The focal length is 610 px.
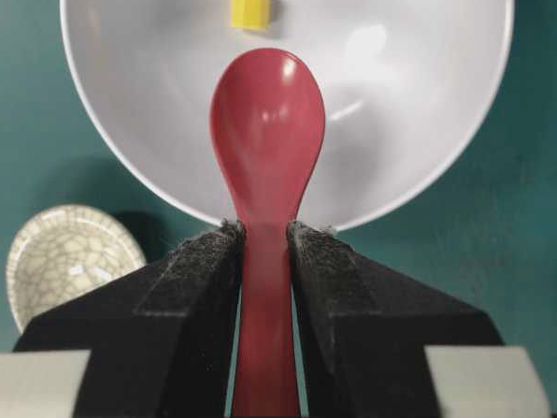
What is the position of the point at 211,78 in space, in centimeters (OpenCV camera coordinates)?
(-2.9, -5.6, 26.1)

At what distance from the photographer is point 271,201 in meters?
0.172

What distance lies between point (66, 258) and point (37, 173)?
0.141ft

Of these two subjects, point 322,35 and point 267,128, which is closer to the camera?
point 267,128

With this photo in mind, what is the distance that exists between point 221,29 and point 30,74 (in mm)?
92

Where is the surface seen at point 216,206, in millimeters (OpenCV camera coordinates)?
(-23, -1, 224)

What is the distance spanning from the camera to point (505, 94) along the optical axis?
0.277 m

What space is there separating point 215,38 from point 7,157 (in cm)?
11.4

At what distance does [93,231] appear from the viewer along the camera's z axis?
0.265m

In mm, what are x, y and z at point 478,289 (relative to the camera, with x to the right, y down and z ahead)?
(96, 39, 292)

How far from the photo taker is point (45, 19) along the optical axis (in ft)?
0.898

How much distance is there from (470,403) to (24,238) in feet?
0.760

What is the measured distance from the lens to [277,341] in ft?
0.481

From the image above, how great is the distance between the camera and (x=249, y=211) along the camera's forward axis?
0.170 m

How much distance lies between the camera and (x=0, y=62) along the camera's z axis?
0.277 meters

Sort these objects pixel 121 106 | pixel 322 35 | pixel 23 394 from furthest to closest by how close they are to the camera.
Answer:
pixel 322 35 > pixel 121 106 > pixel 23 394

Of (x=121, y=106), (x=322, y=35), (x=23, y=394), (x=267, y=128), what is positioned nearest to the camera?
(x=23, y=394)

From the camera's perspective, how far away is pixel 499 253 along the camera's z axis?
288 millimetres

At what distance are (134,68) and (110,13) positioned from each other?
22mm

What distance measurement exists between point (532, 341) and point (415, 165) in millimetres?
130

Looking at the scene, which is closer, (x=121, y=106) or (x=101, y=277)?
(x=121, y=106)

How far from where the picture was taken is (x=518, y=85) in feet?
0.905

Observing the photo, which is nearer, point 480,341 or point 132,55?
point 480,341
